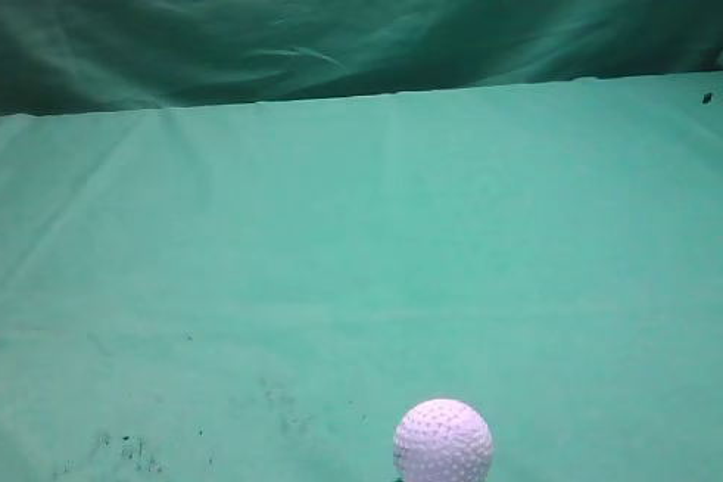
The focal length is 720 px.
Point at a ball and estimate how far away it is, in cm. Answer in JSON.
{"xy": [445, 447], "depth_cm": 27.3}
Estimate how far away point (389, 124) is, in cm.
61.4
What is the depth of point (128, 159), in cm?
60.6
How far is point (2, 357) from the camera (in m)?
0.402
